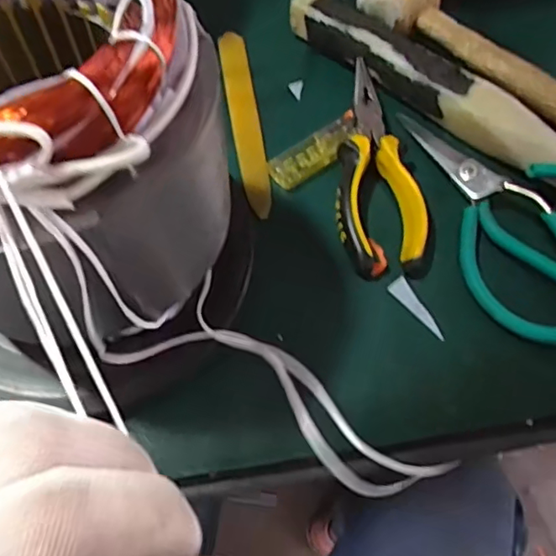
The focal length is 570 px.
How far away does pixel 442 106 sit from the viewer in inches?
14.61

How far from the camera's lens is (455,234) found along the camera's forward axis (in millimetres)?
347

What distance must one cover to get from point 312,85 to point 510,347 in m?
0.229

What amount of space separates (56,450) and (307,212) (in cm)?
26.3

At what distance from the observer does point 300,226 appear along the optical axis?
1.162 feet

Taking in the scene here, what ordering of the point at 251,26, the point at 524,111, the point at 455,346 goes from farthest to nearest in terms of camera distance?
the point at 251,26 → the point at 524,111 → the point at 455,346

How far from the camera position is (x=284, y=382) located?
301 millimetres

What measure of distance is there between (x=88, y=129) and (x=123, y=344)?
0.148 meters

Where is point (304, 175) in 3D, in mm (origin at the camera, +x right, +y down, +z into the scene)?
(17, -67, 372)

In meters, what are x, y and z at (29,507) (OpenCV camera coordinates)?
(-0.043, 0.040, 0.099)

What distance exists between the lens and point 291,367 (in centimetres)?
30.7

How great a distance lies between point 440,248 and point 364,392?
104 millimetres

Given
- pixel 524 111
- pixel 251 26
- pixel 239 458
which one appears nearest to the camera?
pixel 239 458

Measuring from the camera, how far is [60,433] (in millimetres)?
120

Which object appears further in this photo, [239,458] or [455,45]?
[455,45]

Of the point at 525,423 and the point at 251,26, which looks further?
the point at 251,26

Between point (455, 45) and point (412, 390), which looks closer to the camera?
point (412, 390)

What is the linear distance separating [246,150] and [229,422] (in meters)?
0.178

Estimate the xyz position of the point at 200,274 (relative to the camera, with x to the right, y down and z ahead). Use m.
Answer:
(-0.038, -0.002, 0.280)

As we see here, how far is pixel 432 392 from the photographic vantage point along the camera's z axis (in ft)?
1.008

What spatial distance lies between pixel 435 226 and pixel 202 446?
0.190 m

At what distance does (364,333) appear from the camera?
0.321 meters

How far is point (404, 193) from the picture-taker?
13.73 inches
